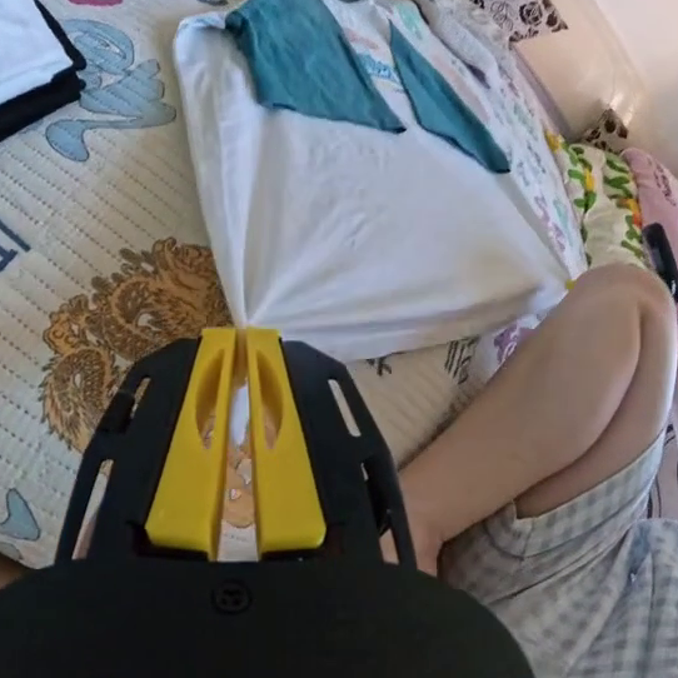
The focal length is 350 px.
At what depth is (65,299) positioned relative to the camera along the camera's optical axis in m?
0.157

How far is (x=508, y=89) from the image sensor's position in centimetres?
97.5

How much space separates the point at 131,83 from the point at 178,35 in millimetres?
76

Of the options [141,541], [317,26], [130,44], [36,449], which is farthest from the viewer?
[317,26]

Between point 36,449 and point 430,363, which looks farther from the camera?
point 430,363

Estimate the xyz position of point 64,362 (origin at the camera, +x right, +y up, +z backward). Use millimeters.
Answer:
(-147, -15, -151)

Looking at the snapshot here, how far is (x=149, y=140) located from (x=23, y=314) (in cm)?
15.4

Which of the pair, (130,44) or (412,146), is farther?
(412,146)

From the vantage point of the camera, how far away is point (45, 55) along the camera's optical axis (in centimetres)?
11.9

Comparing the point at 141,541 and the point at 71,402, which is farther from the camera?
the point at 71,402

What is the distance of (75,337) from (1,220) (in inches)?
3.53

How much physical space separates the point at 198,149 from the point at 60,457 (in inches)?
8.45

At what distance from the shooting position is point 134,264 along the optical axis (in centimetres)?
18.6

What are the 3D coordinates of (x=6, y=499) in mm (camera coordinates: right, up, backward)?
(-158, -87, -111)

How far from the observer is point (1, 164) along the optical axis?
13.3cm

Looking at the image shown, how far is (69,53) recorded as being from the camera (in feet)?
0.451

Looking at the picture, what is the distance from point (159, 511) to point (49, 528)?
141 millimetres

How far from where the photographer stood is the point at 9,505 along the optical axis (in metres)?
0.111

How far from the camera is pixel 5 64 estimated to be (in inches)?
3.82

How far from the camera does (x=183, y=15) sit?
0.235 m

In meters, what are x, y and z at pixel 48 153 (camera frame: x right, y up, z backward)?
(-0.184, 0.125, -0.155)

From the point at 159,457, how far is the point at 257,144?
0.254 metres

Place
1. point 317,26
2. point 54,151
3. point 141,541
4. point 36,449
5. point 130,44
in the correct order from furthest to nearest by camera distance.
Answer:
point 317,26 > point 130,44 > point 54,151 > point 36,449 > point 141,541
